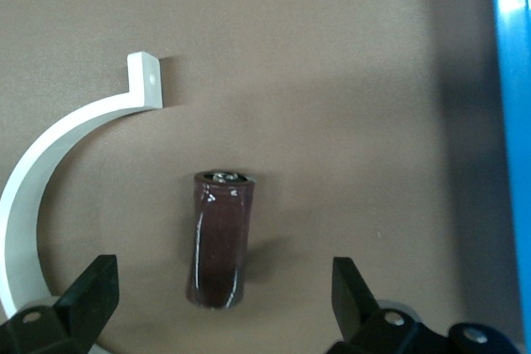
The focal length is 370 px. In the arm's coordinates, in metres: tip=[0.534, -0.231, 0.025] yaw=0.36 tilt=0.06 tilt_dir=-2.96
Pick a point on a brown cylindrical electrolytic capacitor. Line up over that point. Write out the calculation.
Brown cylindrical electrolytic capacitor: at (220, 239)
Where the gripper would land: (226, 272)
Gap right in the picture ≈ -0.002 m
Gap up in the picture ≈ 0.016 m
Picture right, in the arm's axes = (cos(yaw), sin(yaw)) = (cos(0.36), sin(0.36)) = (0.936, 0.352)
Picture up, in the arm's axes = (-sin(yaw), cos(yaw)) = (-0.352, 0.936)
Move = gap right * picture right + gap up * picture up = -0.002 * (0.936, 0.352) + 0.016 * (-0.352, 0.936) = (-0.008, 0.014) m
New position = tip + move = (0.534, -0.231) + (-0.008, 0.014) = (0.526, -0.217) m
Distance to move = sqrt((-0.008)^2 + 0.014^2) = 0.016 m
Lined up to begin with (within 0.02 m)? 0.016 < 0.02, so yes
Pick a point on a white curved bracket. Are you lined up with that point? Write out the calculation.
White curved bracket: at (23, 200)
Where the gripper would land: (226, 272)
Gap right in the picture ≈ -0.103 m
Gap up in the picture ≈ 0.031 m
Picture right, in the arm's axes = (cos(yaw), sin(yaw)) = (cos(0.36), sin(0.36)) = (0.936, 0.352)
Picture up, in the arm's axes = (-sin(yaw), cos(yaw)) = (-0.352, 0.936)
Move = gap right * picture right + gap up * picture up = -0.103 * (0.936, 0.352) + 0.031 * (-0.352, 0.936) = (-0.107, -0.007) m
New position = tip + move = (0.534, -0.231) + (-0.107, -0.007) = (0.427, -0.238) m
Distance to move = sqrt((-0.107)^2 + (-0.007)^2) = 0.107 m
Lined up (within 0.02 m)? 0.107 >= 0.02, so no
